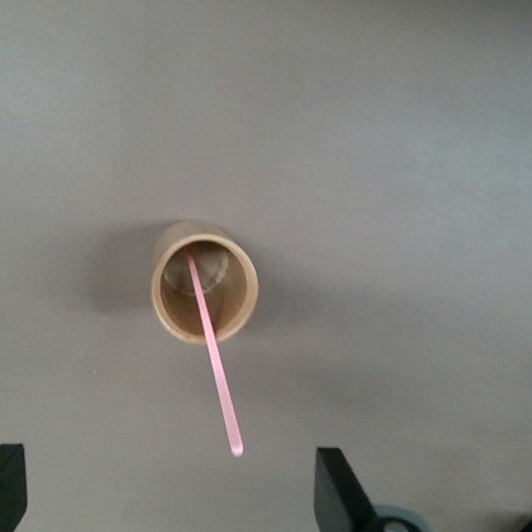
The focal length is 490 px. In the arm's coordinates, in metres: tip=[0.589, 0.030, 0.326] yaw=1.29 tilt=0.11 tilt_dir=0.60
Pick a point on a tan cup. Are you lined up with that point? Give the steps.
Tan cup: pixel (225, 269)
Where the gripper would land: (165, 304)
Offset right in the image ≈ 0.059 m
Offset up in the image ≈ 0.009 m
Image right, in the arm's axes = (cos(yaw), sin(yaw)) = (cos(1.29), sin(1.29)) = (0.277, 0.961)
Image up, in the arm's axes = (-sin(yaw), cos(yaw)) = (-0.961, 0.277)
Move = offset right × image right + offset up × image up = 0.059 × (0.277, 0.961) + 0.009 × (-0.961, 0.277) = (0.008, 0.059) m
Goal = tip + move = (0.589, 0.030) + (0.008, 0.059) = (0.597, 0.089) m
Distance to move = √(0.008² + 0.059²) = 0.060 m
Lined up (within 0.02 m)? 0.060 ≥ 0.02, so no
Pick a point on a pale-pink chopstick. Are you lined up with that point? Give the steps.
Pale-pink chopstick: pixel (232, 425)
Where the gripper would land: (165, 304)
Offset right in the image ≈ 0.039 m
Offset up in the image ≈ -0.062 m
Image right, in the arm's axes = (cos(yaw), sin(yaw)) = (cos(1.29), sin(1.29)) = (0.277, 0.961)
Image up, in the arm's axes = (-sin(yaw), cos(yaw)) = (-0.961, 0.277)
Move = offset right × image right + offset up × image up = 0.039 × (0.277, 0.961) + (-0.062) × (-0.961, 0.277) = (0.070, 0.020) m
Goal = tip + move = (0.589, 0.030) + (0.070, 0.020) = (0.659, 0.050) m
Distance to move = √(0.070² + 0.020²) = 0.073 m
Lined up (within 0.02 m)? 0.073 ≥ 0.02, so no
